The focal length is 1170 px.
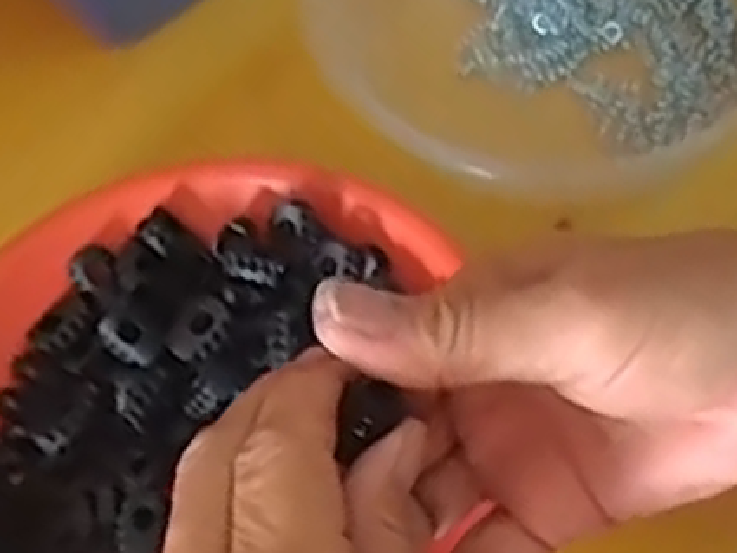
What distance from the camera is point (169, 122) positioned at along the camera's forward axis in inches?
18.18

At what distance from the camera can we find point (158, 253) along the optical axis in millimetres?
408

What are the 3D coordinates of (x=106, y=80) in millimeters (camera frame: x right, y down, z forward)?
(-101, -77, 470)

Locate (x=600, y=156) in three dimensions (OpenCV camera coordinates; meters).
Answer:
(0.087, -0.045, 0.427)

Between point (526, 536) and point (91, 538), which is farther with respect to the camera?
point (91, 538)

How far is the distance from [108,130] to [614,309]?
10.65 inches

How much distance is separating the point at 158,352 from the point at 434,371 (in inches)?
5.68

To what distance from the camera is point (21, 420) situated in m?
0.40

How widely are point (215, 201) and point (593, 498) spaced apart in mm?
184

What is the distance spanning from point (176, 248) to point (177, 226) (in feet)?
0.04

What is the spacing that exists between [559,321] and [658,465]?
0.179ft

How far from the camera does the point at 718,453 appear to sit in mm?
275

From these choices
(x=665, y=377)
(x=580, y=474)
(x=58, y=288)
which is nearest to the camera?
(x=665, y=377)

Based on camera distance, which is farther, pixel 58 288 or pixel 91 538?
pixel 58 288

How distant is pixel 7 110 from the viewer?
473 mm

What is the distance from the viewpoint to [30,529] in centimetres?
37.7

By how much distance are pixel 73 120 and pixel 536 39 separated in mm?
183

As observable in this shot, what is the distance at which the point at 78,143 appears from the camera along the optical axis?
1.532 ft

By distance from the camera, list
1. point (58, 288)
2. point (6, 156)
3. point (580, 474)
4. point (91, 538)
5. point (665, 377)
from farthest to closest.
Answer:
point (6, 156), point (58, 288), point (91, 538), point (580, 474), point (665, 377)

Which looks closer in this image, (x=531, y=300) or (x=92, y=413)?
(x=531, y=300)

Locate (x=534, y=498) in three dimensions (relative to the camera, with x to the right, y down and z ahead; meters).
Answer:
(0.044, 0.058, 0.303)

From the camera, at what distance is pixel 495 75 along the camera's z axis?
45.2 centimetres

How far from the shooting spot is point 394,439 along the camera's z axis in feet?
0.90
